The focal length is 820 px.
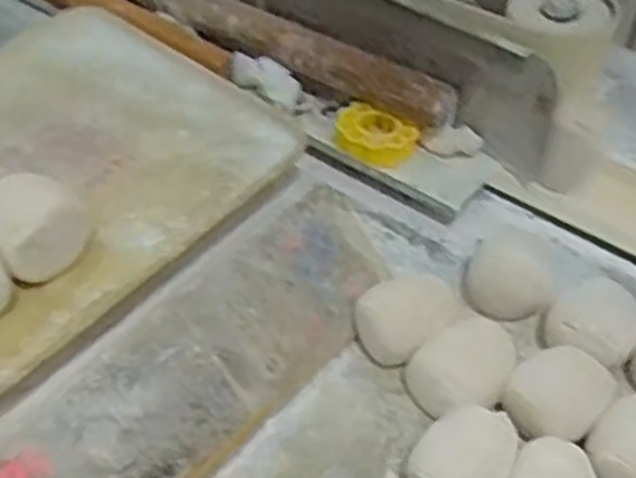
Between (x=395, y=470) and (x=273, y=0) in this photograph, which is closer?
(x=395, y=470)

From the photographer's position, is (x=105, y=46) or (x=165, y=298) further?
(x=105, y=46)

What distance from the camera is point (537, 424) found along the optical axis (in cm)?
47.7

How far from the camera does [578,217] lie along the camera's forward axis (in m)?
0.604

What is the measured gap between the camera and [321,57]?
0.656 meters

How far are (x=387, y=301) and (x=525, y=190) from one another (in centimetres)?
18.4

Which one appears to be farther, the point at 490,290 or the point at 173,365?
the point at 490,290

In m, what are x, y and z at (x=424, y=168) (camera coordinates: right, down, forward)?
(0.083, -0.055, 0.640)

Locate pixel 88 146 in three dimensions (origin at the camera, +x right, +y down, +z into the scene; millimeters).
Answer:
(-145, -59, 519)

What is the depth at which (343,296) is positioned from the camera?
529mm

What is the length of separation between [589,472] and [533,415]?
0.147 feet

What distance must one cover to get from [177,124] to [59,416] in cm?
20.1

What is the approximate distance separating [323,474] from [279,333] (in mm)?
88

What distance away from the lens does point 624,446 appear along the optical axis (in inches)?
17.63

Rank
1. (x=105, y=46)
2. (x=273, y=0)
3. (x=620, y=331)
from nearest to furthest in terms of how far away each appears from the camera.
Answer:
1. (x=620, y=331)
2. (x=105, y=46)
3. (x=273, y=0)

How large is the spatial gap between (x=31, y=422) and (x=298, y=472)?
15.5cm

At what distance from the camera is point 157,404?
45.6 cm

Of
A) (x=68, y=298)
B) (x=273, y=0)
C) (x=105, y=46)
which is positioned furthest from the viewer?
(x=273, y=0)

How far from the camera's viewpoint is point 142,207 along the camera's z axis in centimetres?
48.9

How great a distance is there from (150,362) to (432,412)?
0.570 ft

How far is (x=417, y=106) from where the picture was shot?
2.005 feet

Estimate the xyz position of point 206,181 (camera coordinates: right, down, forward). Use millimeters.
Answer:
(-68, -35, 499)

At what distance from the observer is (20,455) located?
0.419m
